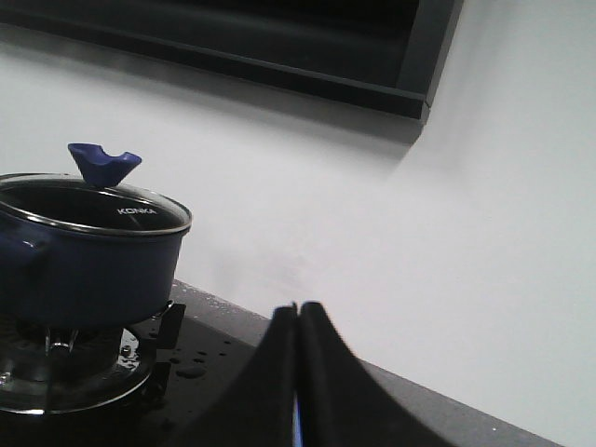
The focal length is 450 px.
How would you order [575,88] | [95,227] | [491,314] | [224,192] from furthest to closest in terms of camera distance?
[224,192] → [491,314] → [575,88] → [95,227]

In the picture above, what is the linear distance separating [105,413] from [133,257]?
0.128 metres

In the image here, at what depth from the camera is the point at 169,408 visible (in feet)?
1.313

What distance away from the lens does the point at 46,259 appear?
34.2 cm

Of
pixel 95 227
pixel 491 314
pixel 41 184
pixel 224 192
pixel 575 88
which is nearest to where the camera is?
pixel 95 227

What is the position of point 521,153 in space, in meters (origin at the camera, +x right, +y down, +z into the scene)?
(0.246, -0.068, 0.513)

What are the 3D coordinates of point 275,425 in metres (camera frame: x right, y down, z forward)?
(-0.004, 0.030, 0.065)

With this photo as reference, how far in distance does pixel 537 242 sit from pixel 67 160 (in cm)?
71.3

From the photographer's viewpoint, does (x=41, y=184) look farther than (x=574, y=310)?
No

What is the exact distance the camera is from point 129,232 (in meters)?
0.364

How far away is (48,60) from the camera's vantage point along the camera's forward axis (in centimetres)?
77.0

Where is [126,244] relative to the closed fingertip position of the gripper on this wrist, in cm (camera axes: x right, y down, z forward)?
(-14.0, -0.7, 24.7)

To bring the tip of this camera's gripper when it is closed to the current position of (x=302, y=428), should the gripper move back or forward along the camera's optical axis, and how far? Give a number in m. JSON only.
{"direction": "back", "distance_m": 0.019}

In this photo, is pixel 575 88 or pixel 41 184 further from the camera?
pixel 575 88

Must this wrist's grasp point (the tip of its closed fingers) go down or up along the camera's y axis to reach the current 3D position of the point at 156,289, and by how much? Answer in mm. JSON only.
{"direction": "down", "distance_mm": 35}

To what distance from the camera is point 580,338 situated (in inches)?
19.87

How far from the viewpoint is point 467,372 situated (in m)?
0.551

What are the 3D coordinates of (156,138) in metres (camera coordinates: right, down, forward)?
(-0.221, -0.115, 0.699)

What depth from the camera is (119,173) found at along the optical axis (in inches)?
16.25

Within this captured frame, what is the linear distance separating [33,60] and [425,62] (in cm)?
66.8

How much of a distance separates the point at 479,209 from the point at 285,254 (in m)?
0.256

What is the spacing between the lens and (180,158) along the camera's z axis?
68.5 cm

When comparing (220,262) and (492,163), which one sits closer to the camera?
(492,163)

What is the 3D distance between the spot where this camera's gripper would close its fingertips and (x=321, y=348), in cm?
3.0

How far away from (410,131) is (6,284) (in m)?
0.440

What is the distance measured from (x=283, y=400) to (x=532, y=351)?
0.538 meters

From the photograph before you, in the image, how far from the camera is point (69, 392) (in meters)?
0.373
